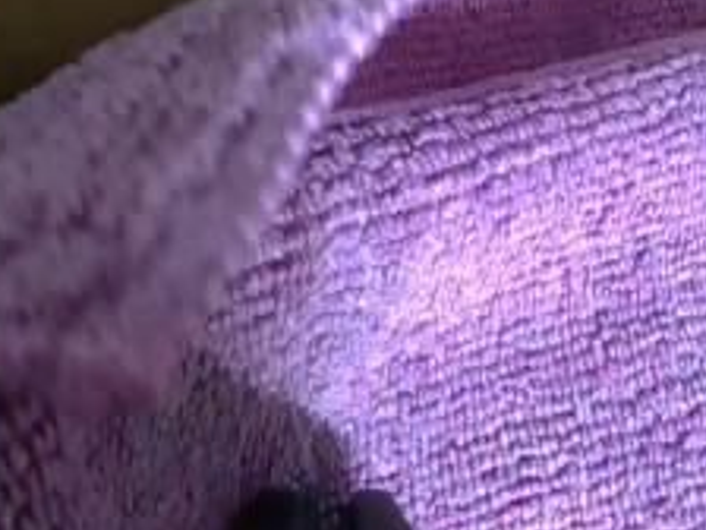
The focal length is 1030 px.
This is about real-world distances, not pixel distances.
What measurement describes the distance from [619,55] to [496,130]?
0.022 metres

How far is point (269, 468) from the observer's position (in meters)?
0.090

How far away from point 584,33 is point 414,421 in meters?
0.055

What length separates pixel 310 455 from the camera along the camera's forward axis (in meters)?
0.093

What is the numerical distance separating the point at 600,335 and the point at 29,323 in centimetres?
6.5

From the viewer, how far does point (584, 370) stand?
111 mm

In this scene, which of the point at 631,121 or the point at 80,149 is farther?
the point at 631,121

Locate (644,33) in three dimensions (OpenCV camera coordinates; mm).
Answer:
(38, -30, 133)

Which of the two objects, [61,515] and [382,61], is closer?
[61,515]

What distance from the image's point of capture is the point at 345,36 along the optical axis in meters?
0.089

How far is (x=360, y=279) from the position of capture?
0.094 metres

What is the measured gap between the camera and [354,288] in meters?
0.094

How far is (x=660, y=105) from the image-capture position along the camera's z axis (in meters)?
0.114

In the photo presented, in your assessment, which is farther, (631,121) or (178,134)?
(631,121)

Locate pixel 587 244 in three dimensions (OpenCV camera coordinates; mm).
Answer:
(25, -2, 110)

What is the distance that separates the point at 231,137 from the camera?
0.079 metres

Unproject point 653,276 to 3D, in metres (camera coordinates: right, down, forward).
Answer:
(0.033, 0.001, 0.116)

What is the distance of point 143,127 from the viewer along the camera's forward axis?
3.04 inches

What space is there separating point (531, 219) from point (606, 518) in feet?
0.111

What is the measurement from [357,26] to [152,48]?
19mm

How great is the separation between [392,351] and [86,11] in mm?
42
